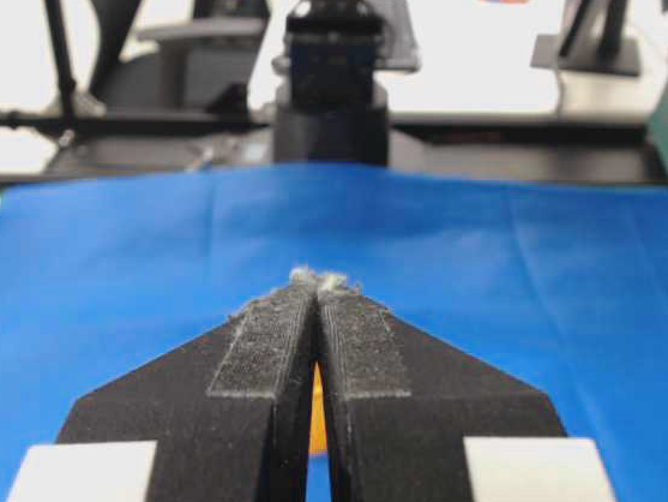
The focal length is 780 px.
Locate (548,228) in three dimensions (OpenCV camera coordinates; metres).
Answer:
(0.207, -0.021, 0.756)

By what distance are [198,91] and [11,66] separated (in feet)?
1.361

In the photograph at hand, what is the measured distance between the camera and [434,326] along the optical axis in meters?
0.631

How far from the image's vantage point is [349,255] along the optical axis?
71.7cm

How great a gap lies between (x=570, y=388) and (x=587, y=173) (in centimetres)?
38.9

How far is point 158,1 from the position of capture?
6.789 feet

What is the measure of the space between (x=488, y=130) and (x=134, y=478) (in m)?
0.937

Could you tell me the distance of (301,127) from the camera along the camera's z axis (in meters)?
0.793

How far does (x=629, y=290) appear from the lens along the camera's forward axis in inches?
26.76

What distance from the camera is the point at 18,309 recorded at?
0.642 meters

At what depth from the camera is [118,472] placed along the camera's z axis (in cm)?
7.8

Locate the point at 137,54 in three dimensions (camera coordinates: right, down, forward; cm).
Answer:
(-47.2, -47.1, 187.5)

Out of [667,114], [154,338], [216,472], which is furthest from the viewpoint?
[667,114]

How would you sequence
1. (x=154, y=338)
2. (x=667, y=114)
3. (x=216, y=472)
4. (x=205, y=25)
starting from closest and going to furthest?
(x=216, y=472), (x=154, y=338), (x=667, y=114), (x=205, y=25)

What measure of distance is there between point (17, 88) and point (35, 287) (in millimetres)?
628

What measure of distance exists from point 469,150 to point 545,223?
0.213m

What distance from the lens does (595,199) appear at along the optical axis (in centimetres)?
80.0

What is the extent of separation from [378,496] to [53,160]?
2.994 feet

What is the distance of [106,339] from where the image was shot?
2.016ft

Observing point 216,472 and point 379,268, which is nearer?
point 216,472

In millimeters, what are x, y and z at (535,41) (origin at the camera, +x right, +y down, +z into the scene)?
(354, -368, 1385)

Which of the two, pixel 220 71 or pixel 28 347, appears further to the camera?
pixel 220 71

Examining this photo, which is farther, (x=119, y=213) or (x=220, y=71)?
(x=220, y=71)
